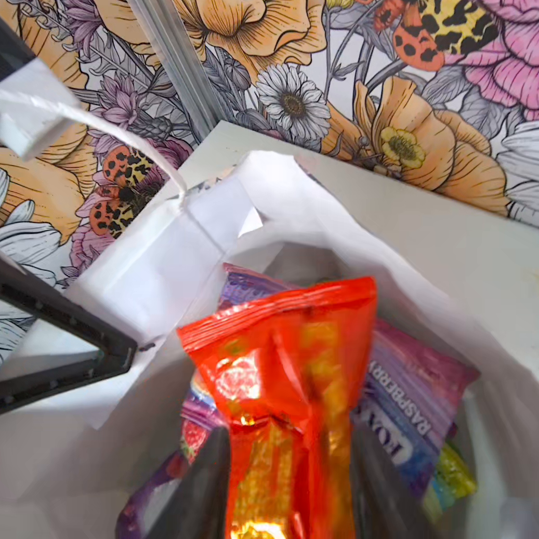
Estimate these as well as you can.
Q: Forward gap along the tool axis between gripper tips and the paper bag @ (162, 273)?
A: About 9.0 cm along the axis.
Q: how far is the hand from the orange packet at the finger tips
A: 3.7 cm from the fingertips.
Q: Determine the left-right offset of the paper bag from the fingertips.
A: About 6.7 cm to the left, I think.
